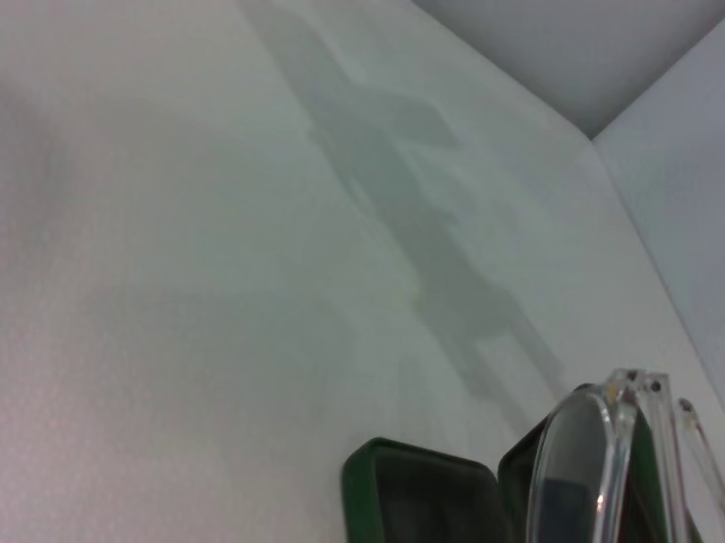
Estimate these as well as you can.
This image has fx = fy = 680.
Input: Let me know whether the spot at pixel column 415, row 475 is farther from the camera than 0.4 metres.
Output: No.
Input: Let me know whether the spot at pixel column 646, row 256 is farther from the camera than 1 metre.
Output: No.
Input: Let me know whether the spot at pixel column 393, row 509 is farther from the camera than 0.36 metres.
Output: No.
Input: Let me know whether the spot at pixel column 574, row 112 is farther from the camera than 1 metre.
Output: No.
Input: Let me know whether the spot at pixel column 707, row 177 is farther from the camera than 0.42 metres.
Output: Yes.
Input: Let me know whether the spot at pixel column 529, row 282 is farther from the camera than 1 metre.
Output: No.
